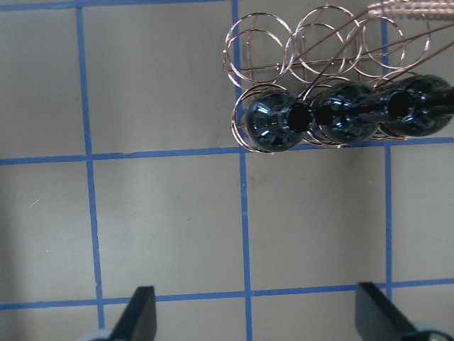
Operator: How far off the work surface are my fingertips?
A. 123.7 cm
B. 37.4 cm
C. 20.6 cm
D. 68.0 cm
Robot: B. 37.4 cm
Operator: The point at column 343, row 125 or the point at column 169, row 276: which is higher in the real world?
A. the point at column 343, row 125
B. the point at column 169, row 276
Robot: A. the point at column 343, row 125
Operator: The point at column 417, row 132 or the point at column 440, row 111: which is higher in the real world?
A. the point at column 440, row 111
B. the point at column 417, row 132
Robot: A. the point at column 440, row 111
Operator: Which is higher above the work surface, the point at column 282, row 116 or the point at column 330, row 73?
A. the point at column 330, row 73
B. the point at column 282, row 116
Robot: B. the point at column 282, row 116
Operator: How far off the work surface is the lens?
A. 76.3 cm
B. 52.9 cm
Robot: B. 52.9 cm
